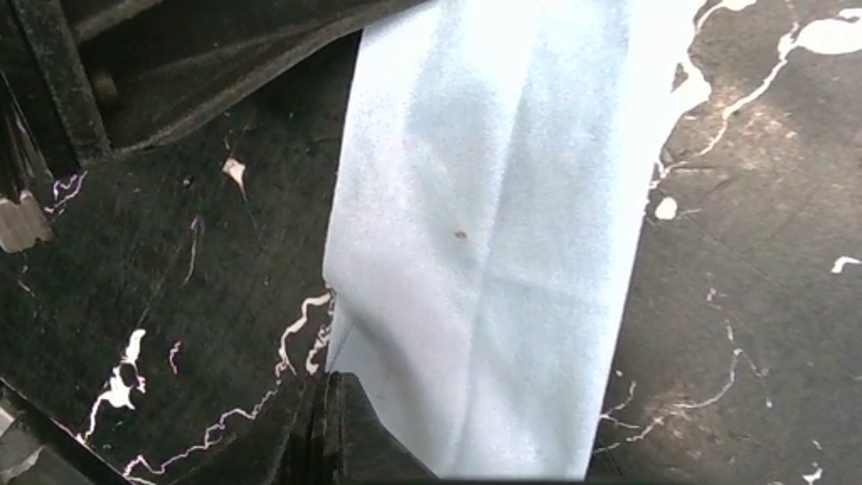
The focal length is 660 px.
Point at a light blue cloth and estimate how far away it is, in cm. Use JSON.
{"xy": [509, 122], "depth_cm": 14.2}
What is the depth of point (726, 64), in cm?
12.9
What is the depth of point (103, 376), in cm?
18.9
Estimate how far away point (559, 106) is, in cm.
13.9
